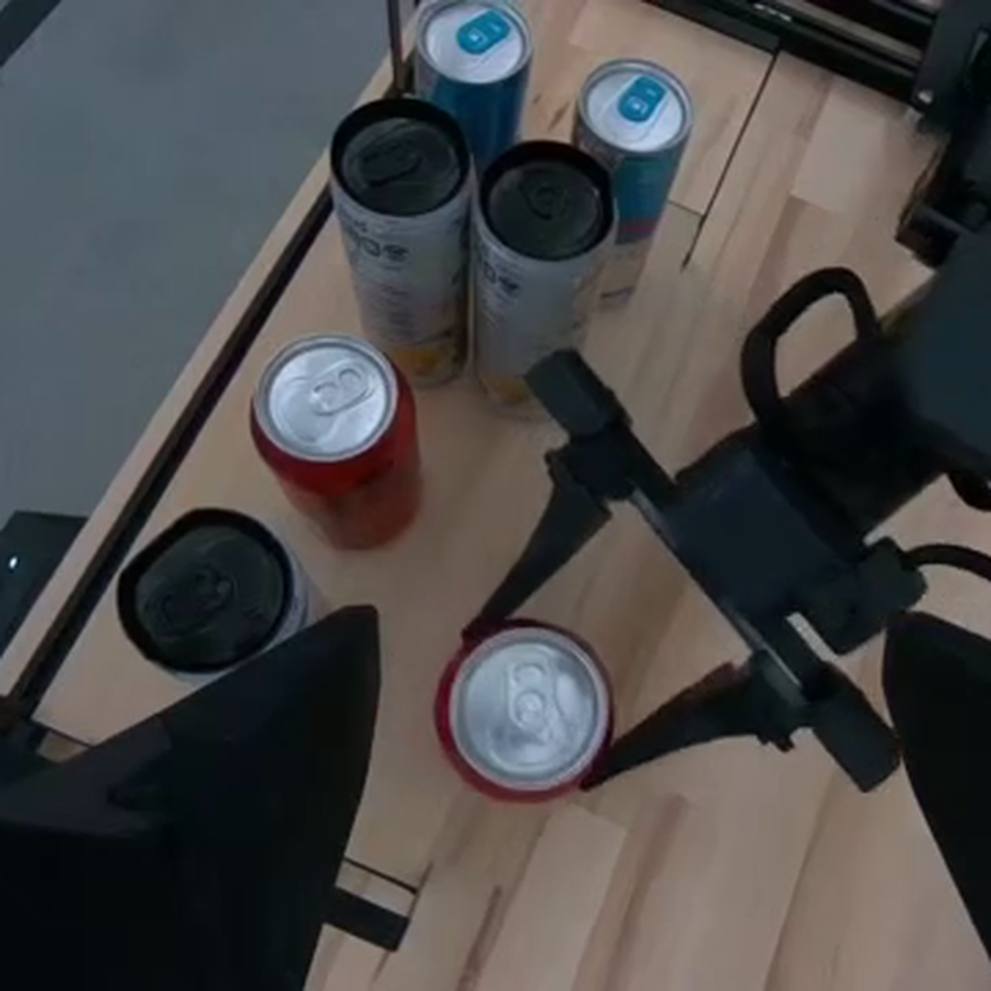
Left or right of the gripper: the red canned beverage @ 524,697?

Left

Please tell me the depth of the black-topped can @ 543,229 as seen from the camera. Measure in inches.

13.6 in

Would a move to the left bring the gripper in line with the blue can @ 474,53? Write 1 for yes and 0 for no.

1

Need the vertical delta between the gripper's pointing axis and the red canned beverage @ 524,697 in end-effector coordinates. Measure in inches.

4.4 in down

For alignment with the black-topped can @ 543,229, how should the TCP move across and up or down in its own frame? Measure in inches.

0.9 in left, 1.5 in up

